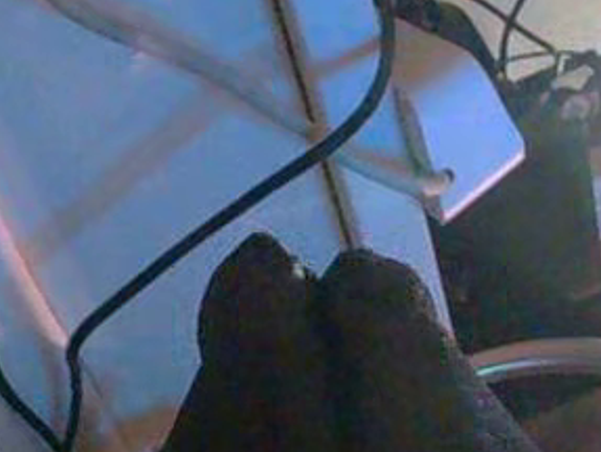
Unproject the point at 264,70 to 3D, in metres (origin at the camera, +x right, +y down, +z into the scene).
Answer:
(-0.016, -0.071, 0.388)

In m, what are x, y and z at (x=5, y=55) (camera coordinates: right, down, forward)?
(-0.131, -0.075, 0.368)

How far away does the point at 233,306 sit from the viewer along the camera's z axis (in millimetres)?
79

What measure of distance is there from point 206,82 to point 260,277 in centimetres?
31.4

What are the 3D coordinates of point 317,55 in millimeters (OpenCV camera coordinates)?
(7, -77, 388)

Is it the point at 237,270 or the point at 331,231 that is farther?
the point at 331,231

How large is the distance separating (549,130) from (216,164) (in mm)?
292

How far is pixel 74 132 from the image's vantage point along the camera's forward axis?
392 millimetres

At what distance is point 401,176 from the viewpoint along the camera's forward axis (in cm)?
40.4

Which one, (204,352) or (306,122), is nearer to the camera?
(204,352)

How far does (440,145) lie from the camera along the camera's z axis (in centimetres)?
39.9

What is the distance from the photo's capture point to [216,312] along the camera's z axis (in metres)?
0.08

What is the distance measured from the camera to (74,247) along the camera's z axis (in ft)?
1.39

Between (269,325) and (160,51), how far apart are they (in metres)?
0.32

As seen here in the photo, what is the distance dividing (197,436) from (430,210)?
0.36 meters

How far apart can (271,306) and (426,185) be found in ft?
1.08

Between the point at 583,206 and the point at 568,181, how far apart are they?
0.073ft

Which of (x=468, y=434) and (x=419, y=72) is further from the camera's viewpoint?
(x=419, y=72)

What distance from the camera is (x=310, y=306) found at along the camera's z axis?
8.1 cm

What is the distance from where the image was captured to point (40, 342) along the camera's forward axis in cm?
43.5

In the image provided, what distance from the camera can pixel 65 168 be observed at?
401 mm
